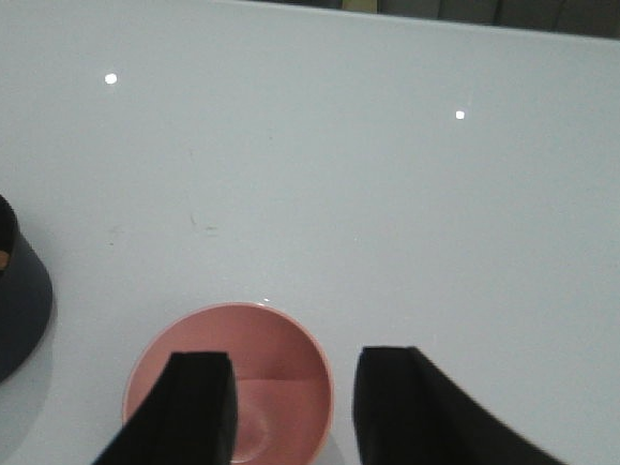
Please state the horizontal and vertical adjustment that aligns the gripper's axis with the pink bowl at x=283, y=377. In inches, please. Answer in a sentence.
It's 0.1 in left and 5.9 in down in the gripper's frame.
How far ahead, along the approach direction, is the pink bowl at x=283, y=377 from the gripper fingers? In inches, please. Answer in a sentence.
To be level with the pink bowl, the gripper must still advance 8.7 in.
